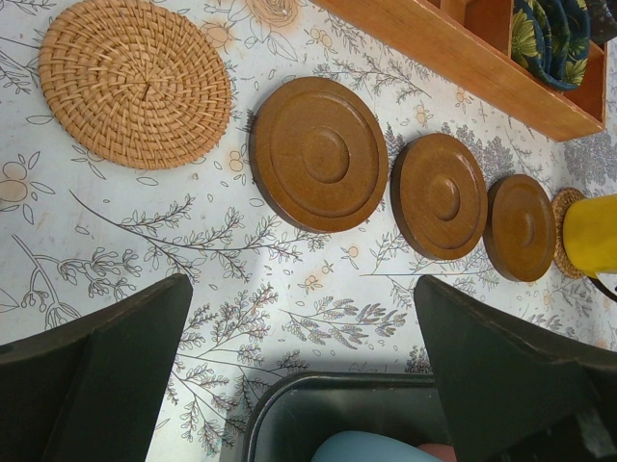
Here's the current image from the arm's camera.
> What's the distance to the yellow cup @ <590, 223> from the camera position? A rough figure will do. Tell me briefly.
About 380 mm from the camera.
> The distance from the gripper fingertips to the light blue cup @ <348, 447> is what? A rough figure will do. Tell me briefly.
About 144 mm straight-line.
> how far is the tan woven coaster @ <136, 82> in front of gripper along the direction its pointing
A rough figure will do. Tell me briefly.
Close to 115 mm.
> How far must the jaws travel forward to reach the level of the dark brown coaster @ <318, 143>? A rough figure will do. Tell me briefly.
About 137 mm, forward only.
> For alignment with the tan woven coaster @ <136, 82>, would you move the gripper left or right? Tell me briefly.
left
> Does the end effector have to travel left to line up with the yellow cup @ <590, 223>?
No
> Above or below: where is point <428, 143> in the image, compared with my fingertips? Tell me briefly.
Point <428, 143> appears above the fingertips in the image.
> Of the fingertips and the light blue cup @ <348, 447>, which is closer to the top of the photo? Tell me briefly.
The fingertips are nearer the top of the photo than the light blue cup @ <348, 447>.
